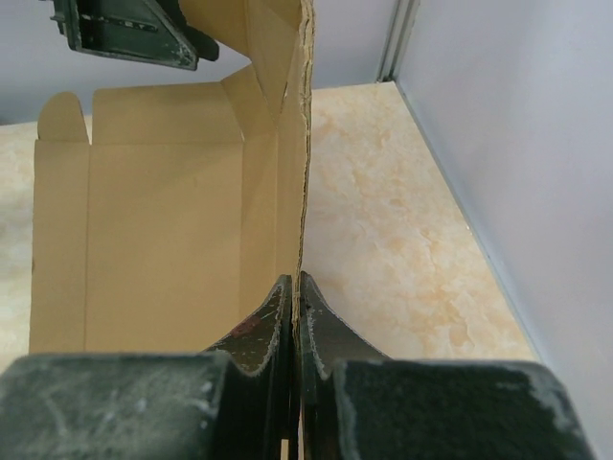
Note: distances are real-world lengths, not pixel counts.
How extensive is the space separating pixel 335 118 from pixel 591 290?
0.43 meters

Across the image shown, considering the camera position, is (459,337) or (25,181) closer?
(459,337)

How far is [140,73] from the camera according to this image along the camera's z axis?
2.028ft

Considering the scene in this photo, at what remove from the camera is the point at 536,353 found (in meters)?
0.45

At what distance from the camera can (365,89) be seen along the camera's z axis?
2.223ft

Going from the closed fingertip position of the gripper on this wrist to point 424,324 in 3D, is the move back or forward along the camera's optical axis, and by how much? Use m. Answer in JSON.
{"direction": "forward", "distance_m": 0.315}

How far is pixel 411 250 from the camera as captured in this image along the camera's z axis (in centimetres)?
51.5

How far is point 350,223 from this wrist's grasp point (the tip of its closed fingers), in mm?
389

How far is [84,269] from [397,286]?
36.3cm

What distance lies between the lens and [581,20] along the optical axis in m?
0.35

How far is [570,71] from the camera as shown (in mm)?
365

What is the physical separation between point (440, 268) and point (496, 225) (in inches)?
3.91

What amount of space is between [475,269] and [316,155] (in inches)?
11.26

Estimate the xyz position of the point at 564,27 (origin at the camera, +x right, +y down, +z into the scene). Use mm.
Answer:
(253, -202, 364)

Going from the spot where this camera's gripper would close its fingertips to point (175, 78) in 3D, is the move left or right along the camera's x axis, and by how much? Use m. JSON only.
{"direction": "left", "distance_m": 0.219}

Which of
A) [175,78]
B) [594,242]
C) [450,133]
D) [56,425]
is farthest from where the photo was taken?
[175,78]

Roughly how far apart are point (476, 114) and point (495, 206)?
0.13 meters

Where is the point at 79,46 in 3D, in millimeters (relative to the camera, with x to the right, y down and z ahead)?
(-159, -131, 259)

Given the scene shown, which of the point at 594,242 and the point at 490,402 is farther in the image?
the point at 594,242

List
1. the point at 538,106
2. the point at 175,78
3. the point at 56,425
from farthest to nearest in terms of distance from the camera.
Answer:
1. the point at 175,78
2. the point at 538,106
3. the point at 56,425

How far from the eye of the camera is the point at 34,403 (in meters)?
0.03

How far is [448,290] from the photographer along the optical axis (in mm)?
488

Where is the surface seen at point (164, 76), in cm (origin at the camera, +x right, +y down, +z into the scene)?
(-24.1, -26.6, 63.1)

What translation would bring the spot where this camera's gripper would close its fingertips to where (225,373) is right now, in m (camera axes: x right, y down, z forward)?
(-0.003, -0.008, -0.116)

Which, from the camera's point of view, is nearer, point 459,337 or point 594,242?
point 594,242

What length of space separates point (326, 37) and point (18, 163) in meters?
0.53

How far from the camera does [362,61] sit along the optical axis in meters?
0.71
